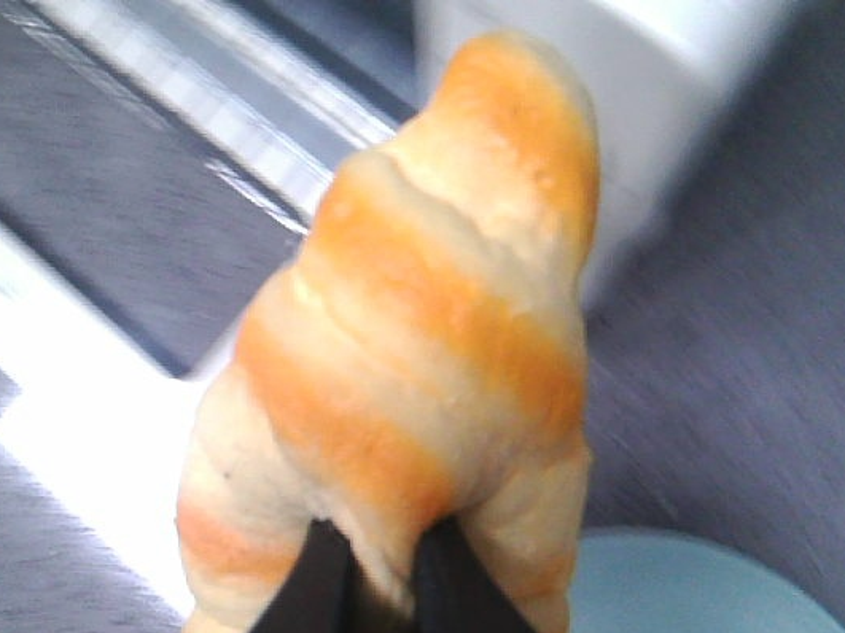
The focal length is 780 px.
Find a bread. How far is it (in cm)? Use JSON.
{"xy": [401, 390], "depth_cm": 10.0}
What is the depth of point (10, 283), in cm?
33.9
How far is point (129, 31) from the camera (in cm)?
37.2
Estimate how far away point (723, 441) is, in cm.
32.2
